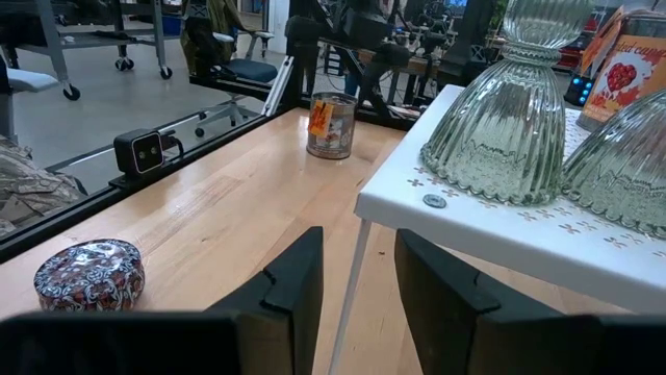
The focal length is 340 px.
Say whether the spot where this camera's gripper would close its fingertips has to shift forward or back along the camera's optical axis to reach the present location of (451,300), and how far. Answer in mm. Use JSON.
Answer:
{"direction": "back", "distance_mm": 41}

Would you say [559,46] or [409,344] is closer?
[559,46]

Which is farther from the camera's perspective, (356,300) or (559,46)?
(356,300)

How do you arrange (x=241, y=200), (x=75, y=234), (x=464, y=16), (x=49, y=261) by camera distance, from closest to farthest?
(x=49, y=261) → (x=75, y=234) → (x=241, y=200) → (x=464, y=16)

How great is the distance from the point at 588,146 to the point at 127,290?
0.293 m

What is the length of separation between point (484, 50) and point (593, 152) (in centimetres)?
54.7

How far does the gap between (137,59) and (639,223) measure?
14.801 ft

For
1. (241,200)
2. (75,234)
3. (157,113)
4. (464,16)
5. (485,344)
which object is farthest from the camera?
(157,113)

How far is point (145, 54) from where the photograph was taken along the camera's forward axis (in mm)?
3690

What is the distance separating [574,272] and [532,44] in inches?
3.97

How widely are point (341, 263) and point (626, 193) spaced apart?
0.233m

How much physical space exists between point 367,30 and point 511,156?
0.368 metres

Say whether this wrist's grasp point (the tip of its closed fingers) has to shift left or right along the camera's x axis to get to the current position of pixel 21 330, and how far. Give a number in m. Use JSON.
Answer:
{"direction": "left", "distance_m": 0.041}

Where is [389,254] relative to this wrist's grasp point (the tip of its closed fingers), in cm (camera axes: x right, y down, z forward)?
(4.9, 5.2, 24.4)

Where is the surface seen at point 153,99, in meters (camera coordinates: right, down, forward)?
(-1.681, -0.826, 3.149)

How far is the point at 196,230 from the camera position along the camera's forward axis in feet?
1.144

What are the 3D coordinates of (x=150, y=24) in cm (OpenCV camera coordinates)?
(-190.5, -170.3, 349.6)

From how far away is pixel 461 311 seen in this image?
0.210 ft

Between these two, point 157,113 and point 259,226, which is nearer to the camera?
point 259,226

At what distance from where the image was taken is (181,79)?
3.859m

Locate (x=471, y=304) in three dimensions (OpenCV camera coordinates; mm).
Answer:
(25, 21, 61)

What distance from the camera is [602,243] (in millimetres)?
132

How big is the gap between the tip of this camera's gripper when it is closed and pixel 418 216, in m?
0.038

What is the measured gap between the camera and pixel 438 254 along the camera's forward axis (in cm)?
8.5

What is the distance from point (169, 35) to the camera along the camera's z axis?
3588 mm

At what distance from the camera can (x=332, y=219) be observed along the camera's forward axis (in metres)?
0.396

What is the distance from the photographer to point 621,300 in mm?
120
